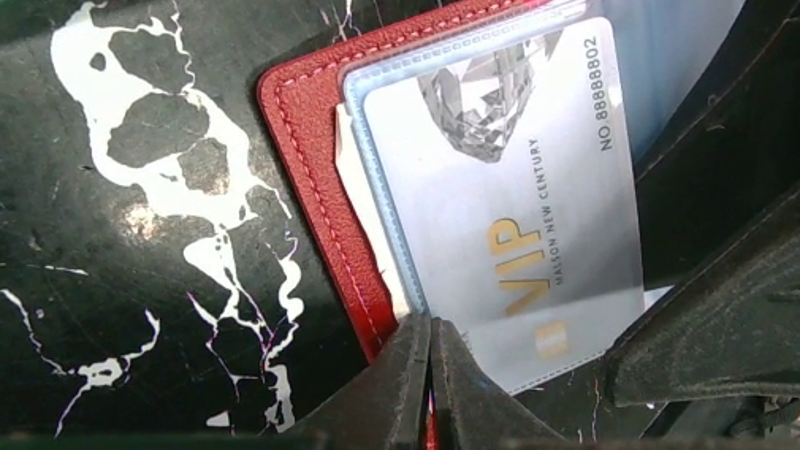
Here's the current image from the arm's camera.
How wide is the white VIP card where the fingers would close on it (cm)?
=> 5.7
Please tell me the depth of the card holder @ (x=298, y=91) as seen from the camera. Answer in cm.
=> 11.8
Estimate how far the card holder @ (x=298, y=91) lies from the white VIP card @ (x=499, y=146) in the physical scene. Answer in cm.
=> 4.3
